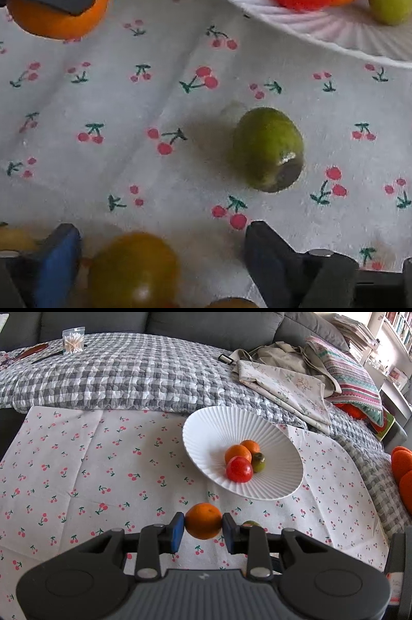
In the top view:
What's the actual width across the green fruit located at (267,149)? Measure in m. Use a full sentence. Edge to edge, the green fruit located at (267,149) spans 0.027 meters.
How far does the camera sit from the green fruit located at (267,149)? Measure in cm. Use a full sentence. The green fruit located at (267,149) has a depth from the camera of 16.3 centimeters.
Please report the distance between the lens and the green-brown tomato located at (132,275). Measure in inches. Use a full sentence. The z-distance from the camera to the green-brown tomato located at (132,275) is 5.3 inches.
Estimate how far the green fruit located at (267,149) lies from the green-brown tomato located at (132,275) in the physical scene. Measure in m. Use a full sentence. The direct distance between the green-brown tomato located at (132,275) and the green fruit located at (267,149) works out to 0.066 meters.
